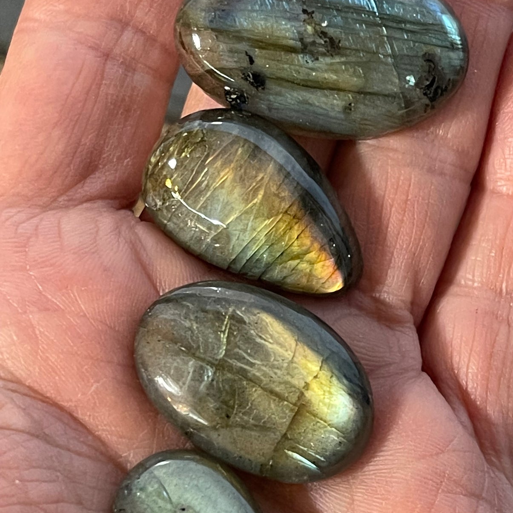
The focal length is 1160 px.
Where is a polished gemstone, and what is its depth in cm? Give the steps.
Position in the image: (323, 41)
Endpoints: (178, 22), (466, 61)
Span in the image = √((466 − 178)² + (61 − 22)²) = 291 px
Physical span ≈ 4.2 cm
Depth = focal length × physical span ÷ span in the image = 1160 × 4.2 ÷ 291 = 16.7 cm
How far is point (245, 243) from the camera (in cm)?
16.2
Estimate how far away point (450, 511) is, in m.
0.156
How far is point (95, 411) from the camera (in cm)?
15.3
